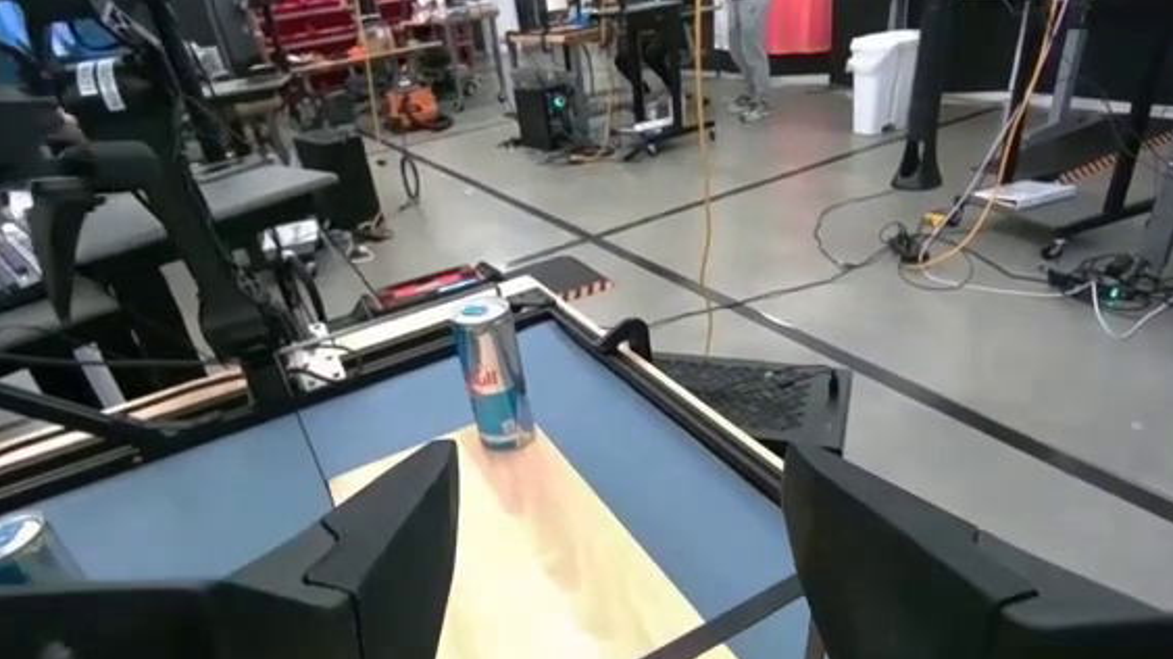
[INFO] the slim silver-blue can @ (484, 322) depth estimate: 22 in
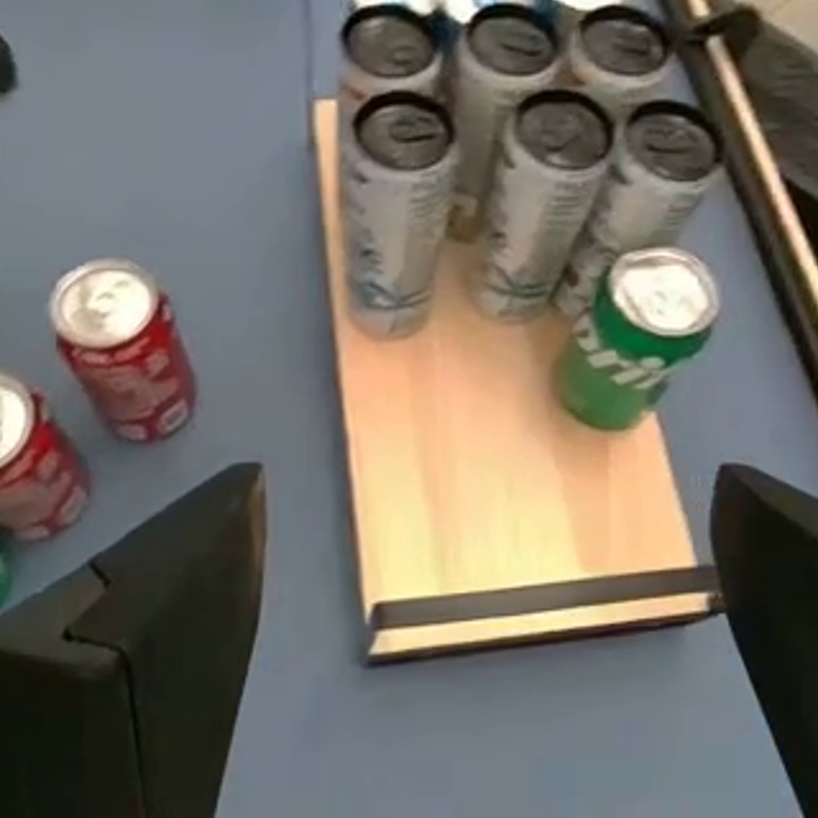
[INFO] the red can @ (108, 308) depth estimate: 17 in
